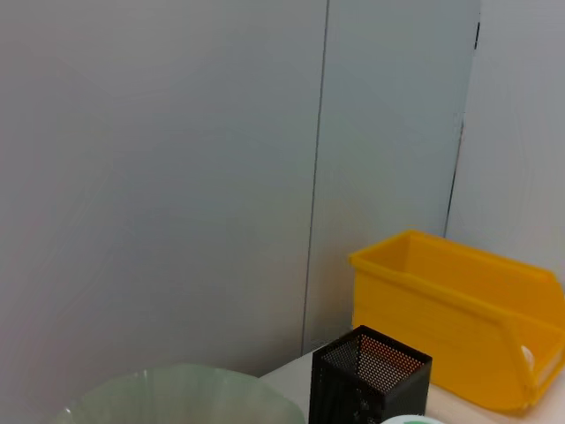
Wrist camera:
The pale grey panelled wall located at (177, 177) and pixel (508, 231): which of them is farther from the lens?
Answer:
pixel (508, 231)
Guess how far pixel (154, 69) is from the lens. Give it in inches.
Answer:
17.0
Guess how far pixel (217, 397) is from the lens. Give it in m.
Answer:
0.491
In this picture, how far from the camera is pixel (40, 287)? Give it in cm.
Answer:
41.2
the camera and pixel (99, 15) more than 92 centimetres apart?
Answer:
nope
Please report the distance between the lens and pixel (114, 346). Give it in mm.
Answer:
476
